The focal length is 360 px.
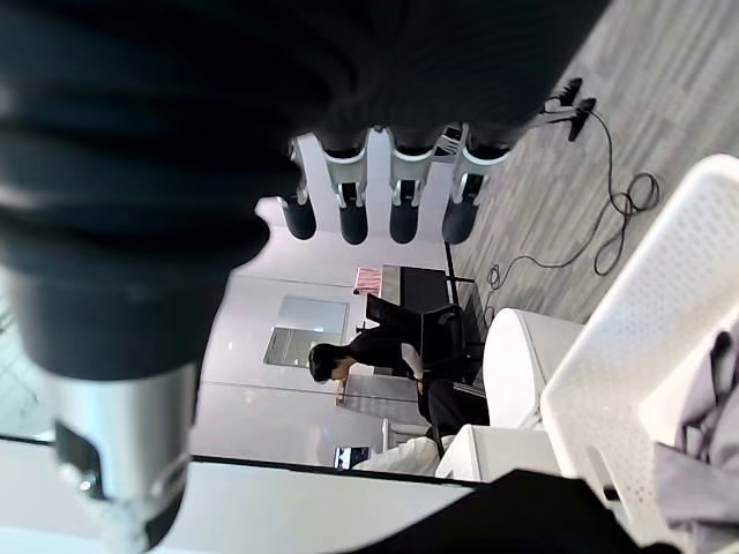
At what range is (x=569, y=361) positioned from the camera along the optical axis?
20.15 inches

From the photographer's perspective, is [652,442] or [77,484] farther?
[652,442]

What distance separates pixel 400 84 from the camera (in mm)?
72

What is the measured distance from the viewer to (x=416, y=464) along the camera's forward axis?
1.175 meters

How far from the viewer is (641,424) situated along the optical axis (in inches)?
20.07

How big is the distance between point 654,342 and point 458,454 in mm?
531

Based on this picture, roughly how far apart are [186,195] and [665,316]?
21.78 inches

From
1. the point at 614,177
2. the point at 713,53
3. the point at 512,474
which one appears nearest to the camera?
the point at 512,474

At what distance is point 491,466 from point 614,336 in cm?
44.2

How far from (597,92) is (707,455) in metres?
1.276

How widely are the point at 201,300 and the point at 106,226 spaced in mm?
18

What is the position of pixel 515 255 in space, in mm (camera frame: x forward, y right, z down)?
(1848, 827, -198)

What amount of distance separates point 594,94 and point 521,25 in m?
1.562

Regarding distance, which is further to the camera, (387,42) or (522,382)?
(522,382)

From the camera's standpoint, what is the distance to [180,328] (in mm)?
61

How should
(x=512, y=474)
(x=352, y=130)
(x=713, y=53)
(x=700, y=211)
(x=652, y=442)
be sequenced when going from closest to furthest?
(x=352, y=130) → (x=512, y=474) → (x=700, y=211) → (x=652, y=442) → (x=713, y=53)

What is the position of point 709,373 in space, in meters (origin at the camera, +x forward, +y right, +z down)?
(0.395, 0.390, 0.086)

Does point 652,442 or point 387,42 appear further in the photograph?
point 652,442

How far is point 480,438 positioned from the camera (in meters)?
0.825

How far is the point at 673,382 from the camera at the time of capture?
18.64 inches

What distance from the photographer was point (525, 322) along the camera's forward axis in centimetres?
103.9

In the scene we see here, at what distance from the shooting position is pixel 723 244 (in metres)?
0.372

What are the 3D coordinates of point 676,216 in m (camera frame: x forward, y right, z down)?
(0.370, 0.330, -0.080)
